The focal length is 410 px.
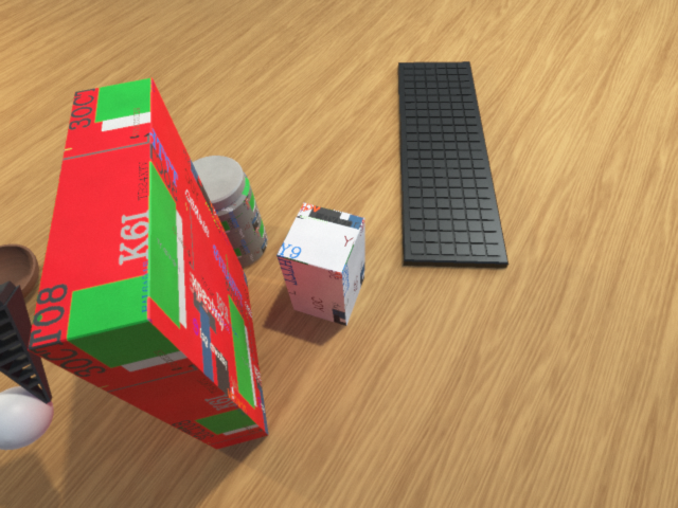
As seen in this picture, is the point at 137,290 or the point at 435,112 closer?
the point at 137,290

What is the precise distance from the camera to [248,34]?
86.7 centimetres

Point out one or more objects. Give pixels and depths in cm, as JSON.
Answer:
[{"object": "ball", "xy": [22, 418], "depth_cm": 28.4}, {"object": "box", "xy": [324, 262], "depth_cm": 39.9}, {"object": "keyboard", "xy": [445, 170], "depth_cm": 60.2}]

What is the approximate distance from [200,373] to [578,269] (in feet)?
1.551

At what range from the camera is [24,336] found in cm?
27.3

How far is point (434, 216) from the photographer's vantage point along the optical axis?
55.7cm

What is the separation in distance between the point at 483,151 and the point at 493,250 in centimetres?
18.1

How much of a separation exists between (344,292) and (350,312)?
0.233ft

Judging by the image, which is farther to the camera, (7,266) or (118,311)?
(7,266)

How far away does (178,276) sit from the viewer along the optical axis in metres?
0.251

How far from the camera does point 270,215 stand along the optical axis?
0.595m

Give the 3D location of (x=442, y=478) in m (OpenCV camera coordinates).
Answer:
(0.100, 0.219, 0.402)

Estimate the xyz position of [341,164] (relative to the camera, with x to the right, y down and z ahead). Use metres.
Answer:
(0.004, -0.139, 0.644)

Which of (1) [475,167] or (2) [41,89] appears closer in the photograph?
(1) [475,167]

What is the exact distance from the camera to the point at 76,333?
189mm

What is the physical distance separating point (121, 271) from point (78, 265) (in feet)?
0.078

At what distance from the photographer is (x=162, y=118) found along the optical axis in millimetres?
301

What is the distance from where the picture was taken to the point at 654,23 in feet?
2.667
